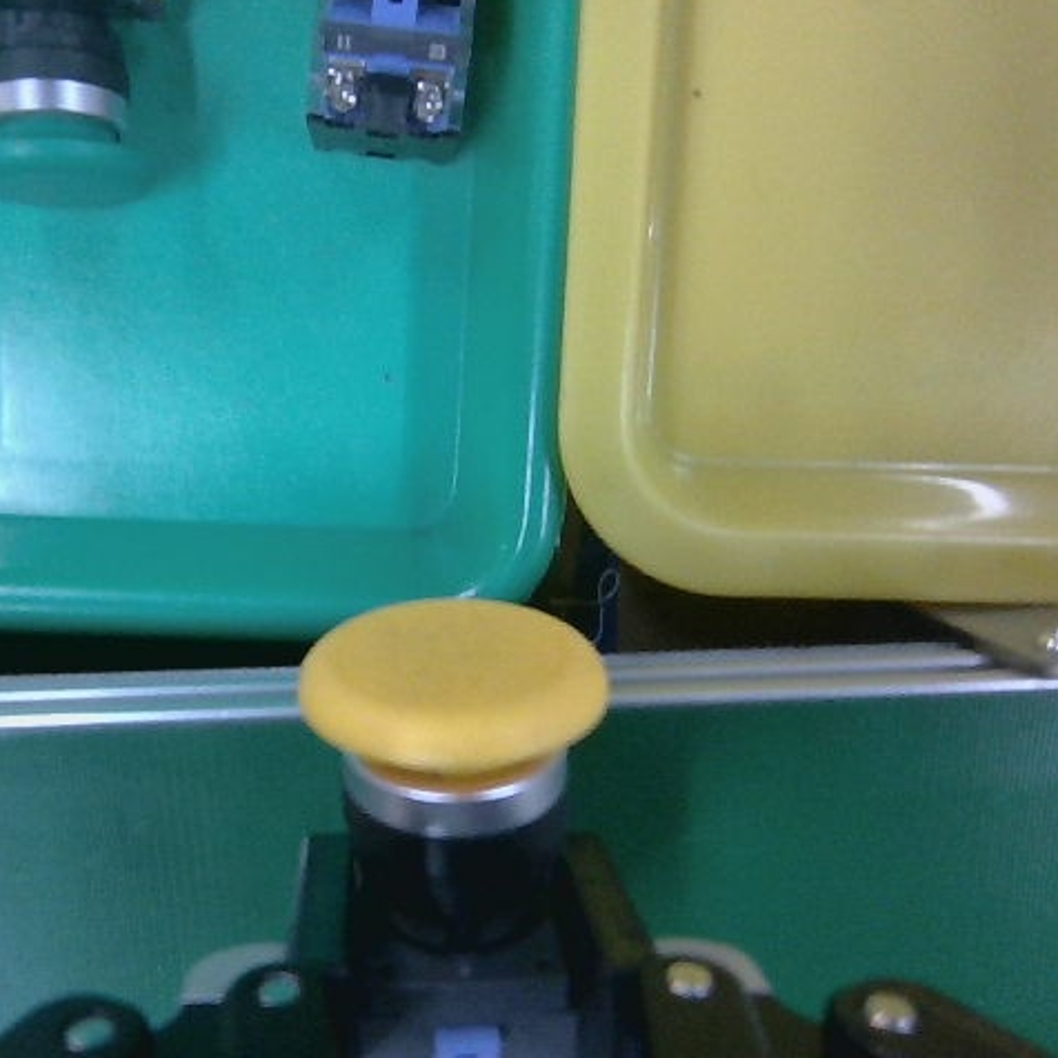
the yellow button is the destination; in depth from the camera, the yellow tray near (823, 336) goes closer
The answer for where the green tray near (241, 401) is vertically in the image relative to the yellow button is up.
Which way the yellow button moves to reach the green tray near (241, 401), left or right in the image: left.
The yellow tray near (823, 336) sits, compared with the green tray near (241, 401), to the right in the photo.
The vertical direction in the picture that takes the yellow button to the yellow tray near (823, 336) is up.
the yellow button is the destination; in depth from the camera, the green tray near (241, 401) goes closer
